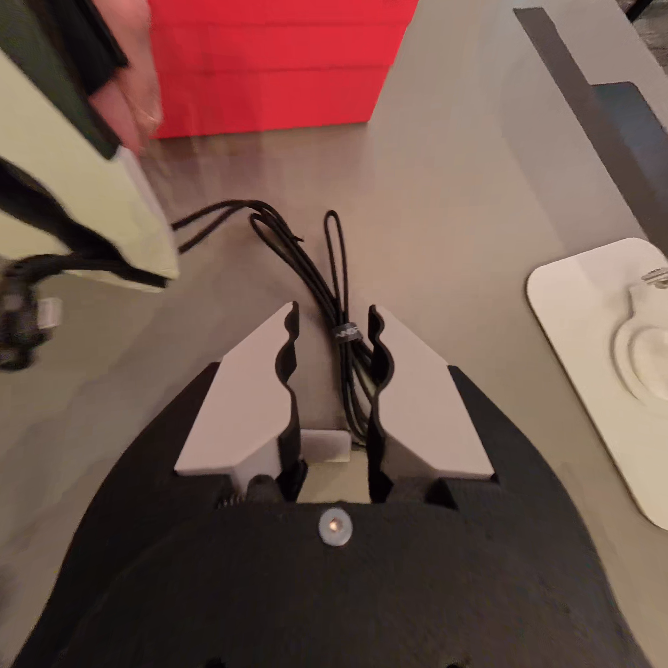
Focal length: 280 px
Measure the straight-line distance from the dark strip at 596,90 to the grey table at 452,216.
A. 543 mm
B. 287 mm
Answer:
B
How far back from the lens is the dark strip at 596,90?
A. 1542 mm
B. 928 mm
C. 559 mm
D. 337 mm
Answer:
D
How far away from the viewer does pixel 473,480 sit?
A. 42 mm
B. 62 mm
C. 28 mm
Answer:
B
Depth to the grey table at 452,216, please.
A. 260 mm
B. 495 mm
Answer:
A
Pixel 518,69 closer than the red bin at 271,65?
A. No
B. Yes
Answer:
A
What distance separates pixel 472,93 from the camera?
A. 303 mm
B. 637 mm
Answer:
A
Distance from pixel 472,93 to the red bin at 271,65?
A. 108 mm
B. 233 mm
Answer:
B
